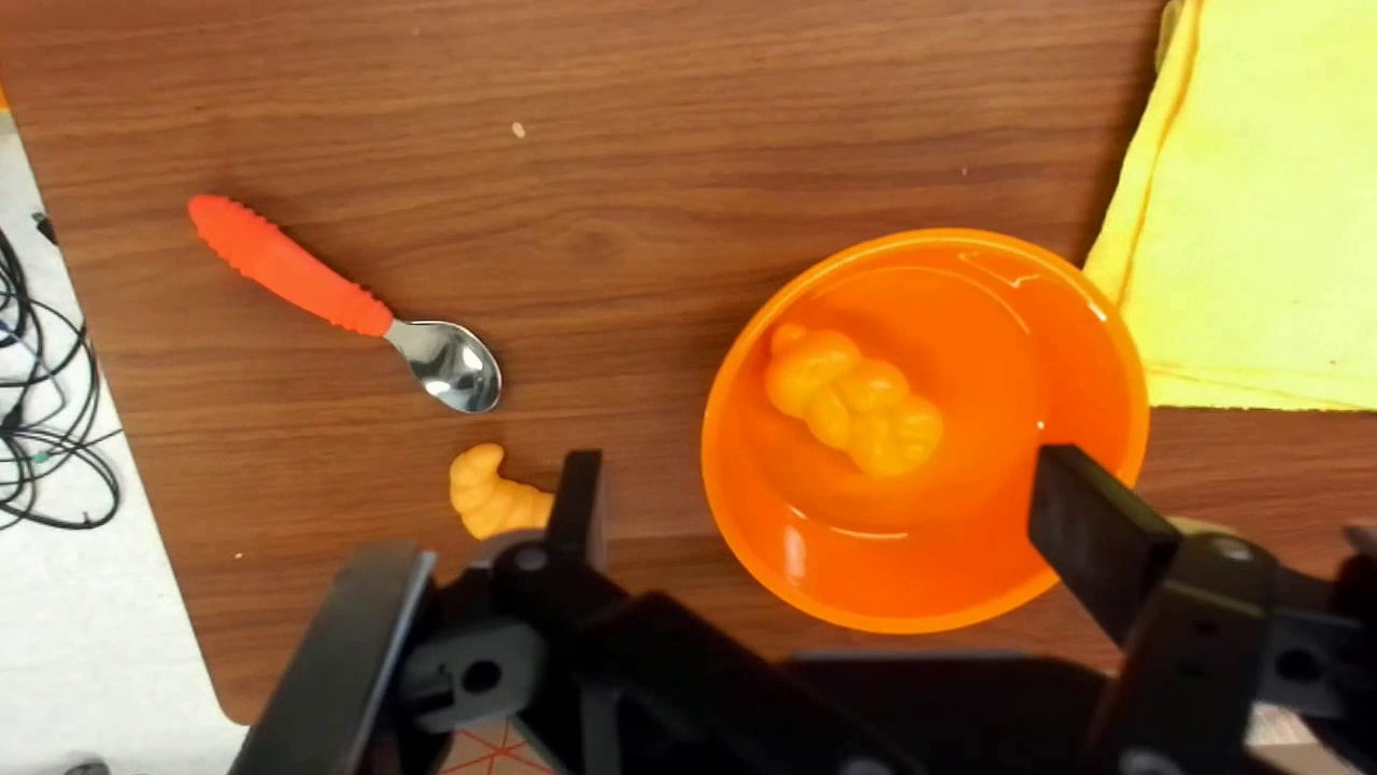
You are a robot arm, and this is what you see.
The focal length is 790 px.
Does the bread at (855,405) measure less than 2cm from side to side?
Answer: no
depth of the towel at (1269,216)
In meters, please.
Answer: 0.297m
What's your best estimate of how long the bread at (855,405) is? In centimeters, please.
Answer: 8.0cm
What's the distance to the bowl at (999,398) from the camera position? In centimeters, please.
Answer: 32.8cm
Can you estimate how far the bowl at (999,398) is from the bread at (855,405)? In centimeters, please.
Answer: 6.5cm
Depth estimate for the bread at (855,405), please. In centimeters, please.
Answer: 31.3cm
